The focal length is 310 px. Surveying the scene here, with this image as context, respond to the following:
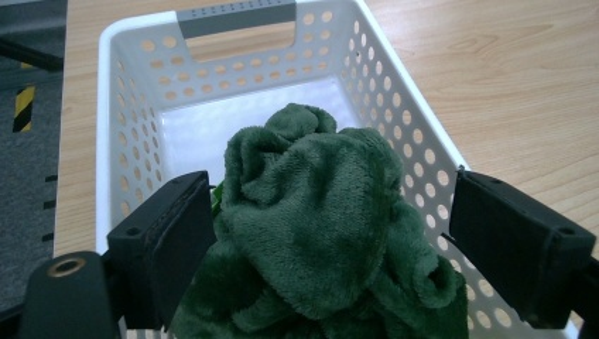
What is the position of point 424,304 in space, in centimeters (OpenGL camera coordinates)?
(5.7, -6.2, -14.0)

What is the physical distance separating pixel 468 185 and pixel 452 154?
7.3 cm

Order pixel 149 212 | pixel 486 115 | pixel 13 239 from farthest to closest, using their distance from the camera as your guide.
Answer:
pixel 13 239
pixel 486 115
pixel 149 212

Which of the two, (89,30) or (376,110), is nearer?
(376,110)

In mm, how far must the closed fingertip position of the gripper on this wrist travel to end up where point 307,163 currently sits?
23

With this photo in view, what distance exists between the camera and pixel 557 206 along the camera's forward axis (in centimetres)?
22.6

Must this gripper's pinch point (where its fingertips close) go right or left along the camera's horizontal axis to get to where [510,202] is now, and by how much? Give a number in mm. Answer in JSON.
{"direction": "right", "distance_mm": 43}

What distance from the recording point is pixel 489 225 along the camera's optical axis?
81mm

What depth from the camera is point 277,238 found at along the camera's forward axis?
11.8 cm

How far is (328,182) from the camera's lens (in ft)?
0.432

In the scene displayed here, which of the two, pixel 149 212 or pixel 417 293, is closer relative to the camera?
pixel 149 212

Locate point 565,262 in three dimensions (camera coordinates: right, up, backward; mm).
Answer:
(56, -19, -64)

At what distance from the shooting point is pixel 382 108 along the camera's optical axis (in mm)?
207

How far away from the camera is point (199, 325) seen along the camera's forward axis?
14.8 cm

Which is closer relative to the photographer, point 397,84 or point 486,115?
point 397,84

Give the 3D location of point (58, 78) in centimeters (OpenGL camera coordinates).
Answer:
(-82.1, 31.1, -103.4)

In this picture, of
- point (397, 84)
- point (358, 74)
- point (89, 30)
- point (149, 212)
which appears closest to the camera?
point (149, 212)

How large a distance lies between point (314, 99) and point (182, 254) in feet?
0.674

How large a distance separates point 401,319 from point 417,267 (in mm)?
26

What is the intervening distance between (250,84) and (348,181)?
15.6 cm

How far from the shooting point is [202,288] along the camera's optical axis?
13.7 centimetres

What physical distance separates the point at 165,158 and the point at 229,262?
0.422ft

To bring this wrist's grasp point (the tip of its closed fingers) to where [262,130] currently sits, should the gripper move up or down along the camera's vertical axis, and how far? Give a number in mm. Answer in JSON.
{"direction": "up", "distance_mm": 27}

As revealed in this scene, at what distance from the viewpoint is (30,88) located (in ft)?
3.320

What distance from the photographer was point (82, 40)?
28.8 centimetres

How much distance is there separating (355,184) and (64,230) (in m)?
0.196

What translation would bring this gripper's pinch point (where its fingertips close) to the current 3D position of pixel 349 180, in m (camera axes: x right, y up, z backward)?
(0.012, 0.003, -0.018)
